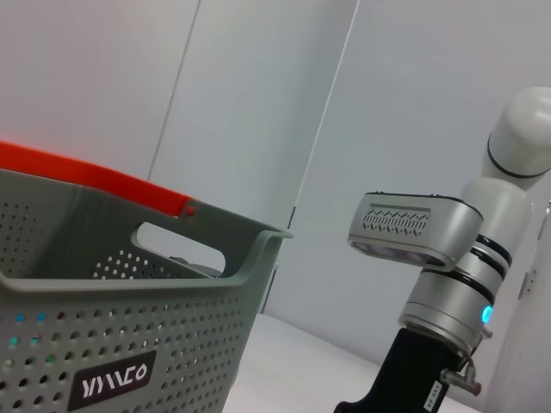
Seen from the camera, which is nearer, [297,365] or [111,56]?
[111,56]

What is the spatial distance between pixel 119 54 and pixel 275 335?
506 mm

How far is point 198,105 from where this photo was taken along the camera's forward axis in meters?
0.691

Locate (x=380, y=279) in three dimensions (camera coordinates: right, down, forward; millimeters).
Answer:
(190, 119, 901)

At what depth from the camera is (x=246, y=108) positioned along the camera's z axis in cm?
78.7

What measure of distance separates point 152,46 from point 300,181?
0.448m

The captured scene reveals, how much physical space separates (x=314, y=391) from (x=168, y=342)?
0.396m

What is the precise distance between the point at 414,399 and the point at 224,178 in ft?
1.514

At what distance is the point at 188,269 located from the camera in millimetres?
492

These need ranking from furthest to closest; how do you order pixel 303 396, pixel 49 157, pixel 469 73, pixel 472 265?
pixel 469 73, pixel 303 396, pixel 49 157, pixel 472 265

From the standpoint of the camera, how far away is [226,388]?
409 millimetres

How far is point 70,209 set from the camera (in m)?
0.528

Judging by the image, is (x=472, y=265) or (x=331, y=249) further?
(x=331, y=249)

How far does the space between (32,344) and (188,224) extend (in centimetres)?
27.5

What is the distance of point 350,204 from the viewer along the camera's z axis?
3.072 feet

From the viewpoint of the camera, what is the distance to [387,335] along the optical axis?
889 millimetres

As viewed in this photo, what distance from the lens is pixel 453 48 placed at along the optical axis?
2.907 feet

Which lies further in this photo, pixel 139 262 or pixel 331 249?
pixel 331 249

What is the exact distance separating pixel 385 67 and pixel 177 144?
445 millimetres

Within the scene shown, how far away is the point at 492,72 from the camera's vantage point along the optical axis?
33.75 inches

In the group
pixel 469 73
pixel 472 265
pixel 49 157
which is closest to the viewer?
pixel 472 265

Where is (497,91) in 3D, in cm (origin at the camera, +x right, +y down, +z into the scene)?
(36.5, -19.1, 85.2)

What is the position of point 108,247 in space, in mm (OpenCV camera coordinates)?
(-163, 38, 530)
